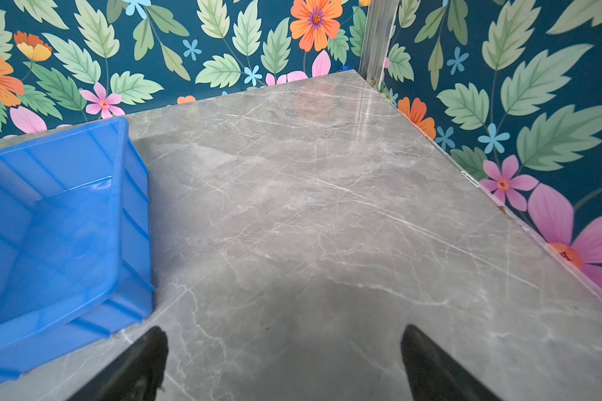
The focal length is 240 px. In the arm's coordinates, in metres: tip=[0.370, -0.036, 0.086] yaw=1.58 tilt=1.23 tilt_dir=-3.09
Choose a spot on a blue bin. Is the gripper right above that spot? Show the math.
Blue bin: at (40, 257)
Where the gripper would land: (286, 376)
Error right in the picture ≈ -0.224 m
Error up in the picture ≈ 0.088 m
Picture right, in the arm's axes = (cos(yaw), sin(yaw)) = (cos(1.58), sin(1.58)) = (-0.009, 1.000)
Picture up, in the arm's axes = (-sin(yaw), cos(yaw)) = (-1.000, -0.009)
Move = error right · picture right + error up · picture up = -0.224 · (-0.009, 1.000) + 0.088 · (-1.000, -0.009) = (-0.086, -0.225) m
Target = tip + move = (0.370, -0.036) + (-0.086, -0.225) = (0.284, -0.261) m
Length of the move = √((-0.086)² + (-0.225)²) = 0.241 m
Lined up (within 0.02 m)? 0.241 ≥ 0.02, so no
